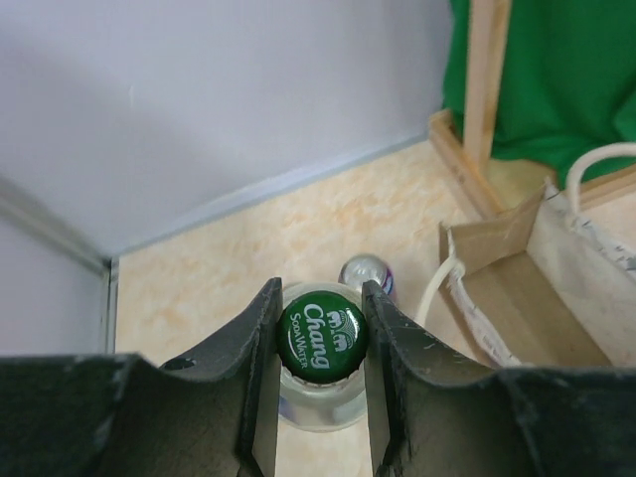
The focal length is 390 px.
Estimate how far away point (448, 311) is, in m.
0.517
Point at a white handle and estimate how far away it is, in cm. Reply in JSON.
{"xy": [617, 149], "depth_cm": 31.9}
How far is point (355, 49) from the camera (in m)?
0.560
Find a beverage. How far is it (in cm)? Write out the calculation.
Location: (365, 267)
Opposite edges: (342, 267), (392, 280)
Apparent size = √((392 − 342)² + (280 − 267)²) = 52 px
True size ≈ 6.0 cm
Distance from the camera = focal length × true size / apparent size = 390 × 6.0 / 52 = 45.0 cm
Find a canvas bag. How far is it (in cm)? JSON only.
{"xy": [540, 283], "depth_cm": 50.3}
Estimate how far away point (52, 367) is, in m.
0.035
